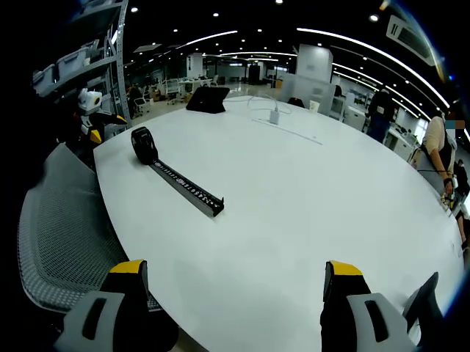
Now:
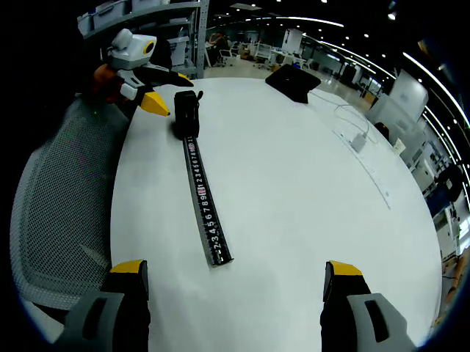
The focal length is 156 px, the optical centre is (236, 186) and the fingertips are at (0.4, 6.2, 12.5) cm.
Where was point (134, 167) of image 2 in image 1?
[117, 192]
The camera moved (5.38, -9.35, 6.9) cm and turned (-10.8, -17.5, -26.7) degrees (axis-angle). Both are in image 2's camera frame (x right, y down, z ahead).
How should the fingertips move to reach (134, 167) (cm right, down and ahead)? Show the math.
In image 1: (117, 192)
Lens distortion: too large to triangulate
Depth ≈ 23.7 cm
Right of the camera ≈ -18.6 cm
Down from the camera ≈ -3.4 cm
Offset = (right, down, depth) - fingertips = (-18.6, -3.4, 23.7) - (0.4, 6.2, 12.5) = (-19.0, -9.6, 11.2) cm
Between the fingers? no
